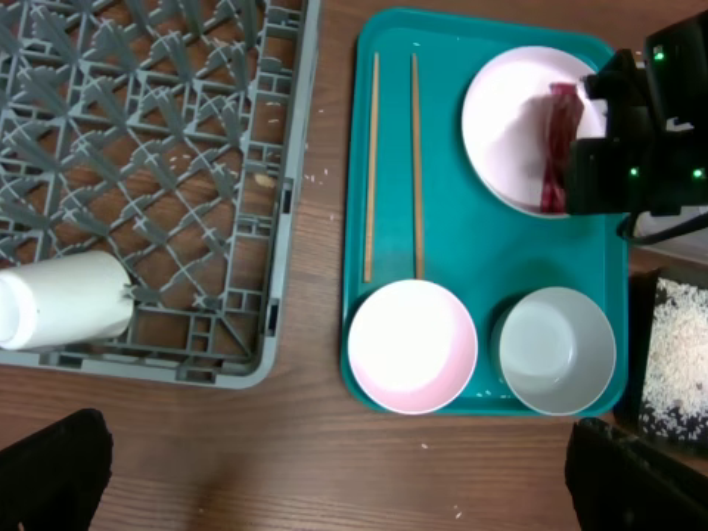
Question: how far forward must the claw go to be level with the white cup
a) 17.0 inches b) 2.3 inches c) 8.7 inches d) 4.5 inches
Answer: c

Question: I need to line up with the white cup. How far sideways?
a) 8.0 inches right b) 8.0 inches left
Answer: b

